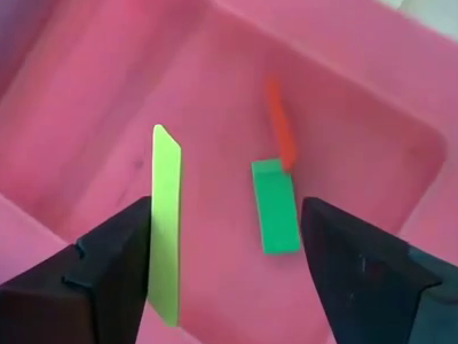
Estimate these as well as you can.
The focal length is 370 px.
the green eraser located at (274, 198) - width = 0.019 meters
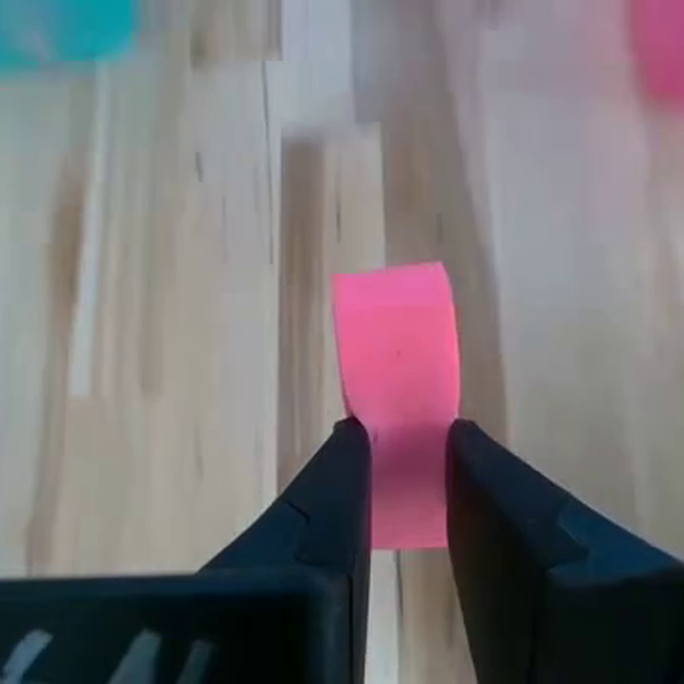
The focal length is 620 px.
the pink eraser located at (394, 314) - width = 0.017 meters
